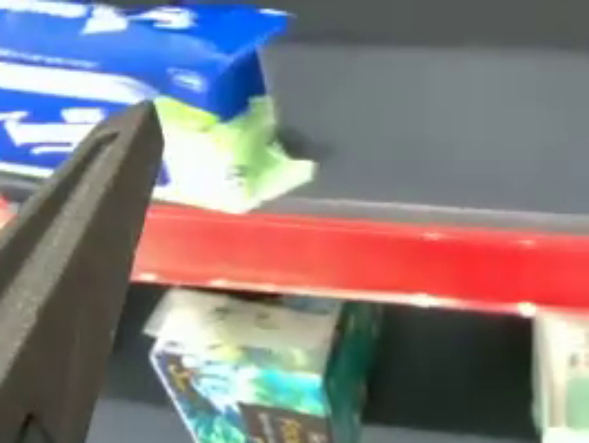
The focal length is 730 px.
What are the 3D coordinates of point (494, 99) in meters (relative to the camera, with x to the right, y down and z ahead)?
(0.111, -0.068, 0.396)

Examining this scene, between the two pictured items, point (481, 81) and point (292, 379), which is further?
point (292, 379)

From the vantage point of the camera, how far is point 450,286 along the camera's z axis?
35.3 cm

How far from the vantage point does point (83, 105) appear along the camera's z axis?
0.353 meters

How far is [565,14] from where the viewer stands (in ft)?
1.440

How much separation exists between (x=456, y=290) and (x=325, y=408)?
0.899ft

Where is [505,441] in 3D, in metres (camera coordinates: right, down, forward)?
(0.200, 0.208, 0.692)

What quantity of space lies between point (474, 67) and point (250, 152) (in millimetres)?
152

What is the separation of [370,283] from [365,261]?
0.012 meters

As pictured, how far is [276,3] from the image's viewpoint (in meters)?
0.489

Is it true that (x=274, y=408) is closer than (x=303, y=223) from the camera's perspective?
No

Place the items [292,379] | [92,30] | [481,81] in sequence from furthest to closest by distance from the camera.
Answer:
[292,379] > [481,81] > [92,30]

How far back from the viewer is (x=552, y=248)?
33.0 centimetres

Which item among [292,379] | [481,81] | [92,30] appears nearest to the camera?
[92,30]

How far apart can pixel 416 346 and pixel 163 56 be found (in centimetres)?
52.8

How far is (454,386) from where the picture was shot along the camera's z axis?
0.734 m

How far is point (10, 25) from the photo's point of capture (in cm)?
33.6

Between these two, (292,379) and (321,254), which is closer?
(321,254)

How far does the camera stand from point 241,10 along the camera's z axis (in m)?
0.313

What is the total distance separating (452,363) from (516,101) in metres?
0.416

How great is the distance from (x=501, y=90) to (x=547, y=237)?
106 mm

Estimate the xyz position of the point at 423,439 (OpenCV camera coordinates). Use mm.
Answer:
(125, 207, 710)

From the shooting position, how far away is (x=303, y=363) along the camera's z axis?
1.868 ft
